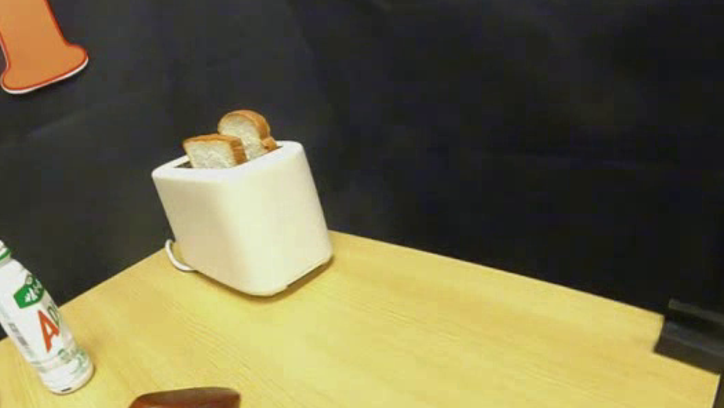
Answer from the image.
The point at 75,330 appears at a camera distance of 43.0 centimetres.
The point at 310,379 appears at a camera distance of 30.7 centimetres.
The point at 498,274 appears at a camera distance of 39.4 centimetres.
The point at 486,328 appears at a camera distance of 33.1 centimetres.
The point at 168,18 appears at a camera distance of 68.0 centimetres.
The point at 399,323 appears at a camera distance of 35.6 centimetres.
